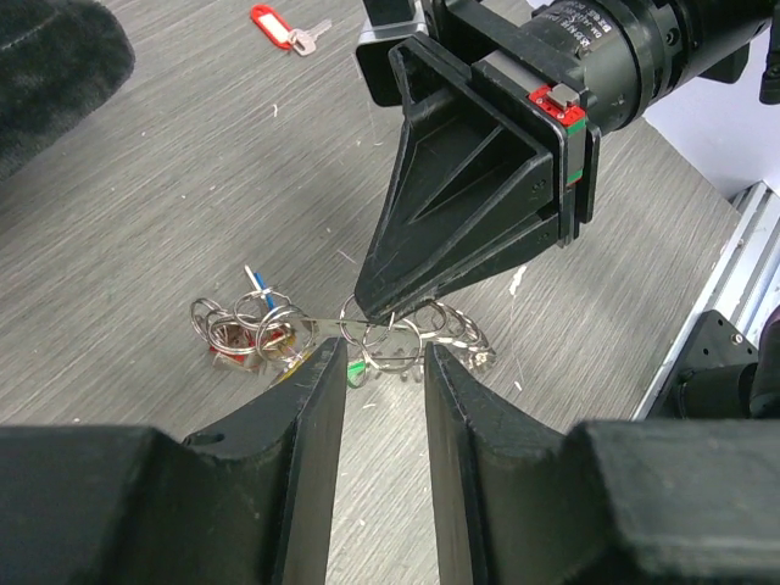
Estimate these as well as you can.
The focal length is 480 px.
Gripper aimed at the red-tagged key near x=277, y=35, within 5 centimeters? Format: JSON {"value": false}
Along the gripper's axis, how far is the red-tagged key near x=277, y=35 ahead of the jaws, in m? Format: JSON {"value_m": 0.351}
